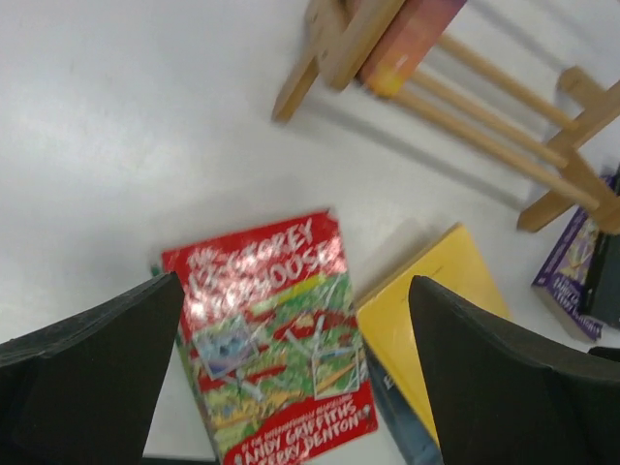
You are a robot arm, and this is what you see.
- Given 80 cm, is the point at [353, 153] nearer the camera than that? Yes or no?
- Yes.
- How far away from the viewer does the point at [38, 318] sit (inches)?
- 12.3 in.
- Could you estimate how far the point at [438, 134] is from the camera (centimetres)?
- 45.9 cm.
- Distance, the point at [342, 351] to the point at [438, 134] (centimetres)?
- 26.2 cm.
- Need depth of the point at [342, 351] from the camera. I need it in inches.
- 13.3 in.
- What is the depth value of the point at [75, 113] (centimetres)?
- 31.2 cm.
